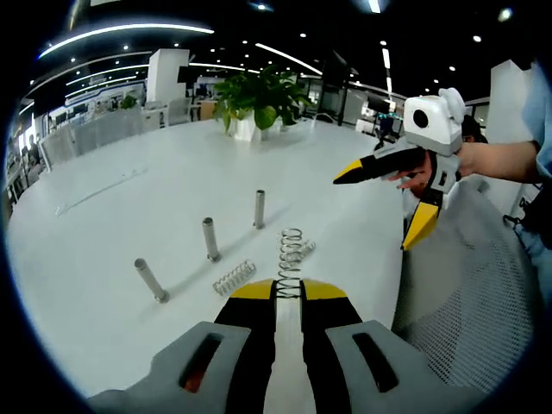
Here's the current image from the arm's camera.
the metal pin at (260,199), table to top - 0.057 m
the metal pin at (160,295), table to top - 0.059 m
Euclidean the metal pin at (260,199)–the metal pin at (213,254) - 0.093 m
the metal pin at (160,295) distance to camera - 0.135 m
